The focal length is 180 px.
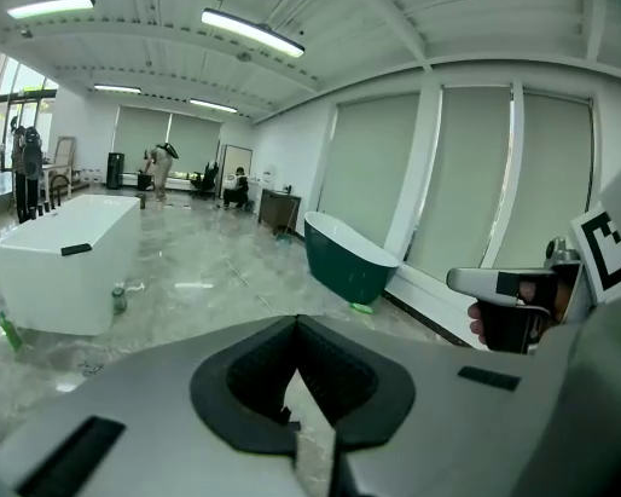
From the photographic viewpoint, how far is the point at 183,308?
4.110ft

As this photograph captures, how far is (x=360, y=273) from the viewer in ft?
6.04

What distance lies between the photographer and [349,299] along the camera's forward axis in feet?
6.60

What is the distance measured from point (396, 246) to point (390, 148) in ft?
4.52

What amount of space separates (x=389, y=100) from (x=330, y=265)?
257.3 cm

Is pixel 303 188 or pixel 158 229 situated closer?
pixel 158 229

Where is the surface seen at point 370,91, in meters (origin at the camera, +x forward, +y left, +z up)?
(2.238, -1.003, 2.451)

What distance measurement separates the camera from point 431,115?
164.5cm

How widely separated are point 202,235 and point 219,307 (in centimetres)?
172.0

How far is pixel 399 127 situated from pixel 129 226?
3491mm

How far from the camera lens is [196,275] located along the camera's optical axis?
5.603ft

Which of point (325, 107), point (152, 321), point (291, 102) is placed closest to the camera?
point (152, 321)

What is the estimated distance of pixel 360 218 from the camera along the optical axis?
2778mm

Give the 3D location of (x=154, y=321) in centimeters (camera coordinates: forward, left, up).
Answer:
(103.6, 111.3, -56.1)

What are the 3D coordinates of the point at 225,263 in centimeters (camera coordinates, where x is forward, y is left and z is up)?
(210.0, 103.2, -19.2)

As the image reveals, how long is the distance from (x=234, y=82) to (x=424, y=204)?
4.63 metres

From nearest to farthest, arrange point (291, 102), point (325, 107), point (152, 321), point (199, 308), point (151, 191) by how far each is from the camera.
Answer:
point (152, 321) < point (199, 308) < point (325, 107) < point (291, 102) < point (151, 191)

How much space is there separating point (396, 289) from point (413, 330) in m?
0.55

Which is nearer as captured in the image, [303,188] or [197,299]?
[197,299]

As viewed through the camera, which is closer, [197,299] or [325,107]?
[197,299]

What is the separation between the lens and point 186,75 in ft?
8.21

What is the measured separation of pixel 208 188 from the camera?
5507 mm

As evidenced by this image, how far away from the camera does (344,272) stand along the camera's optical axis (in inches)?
76.69
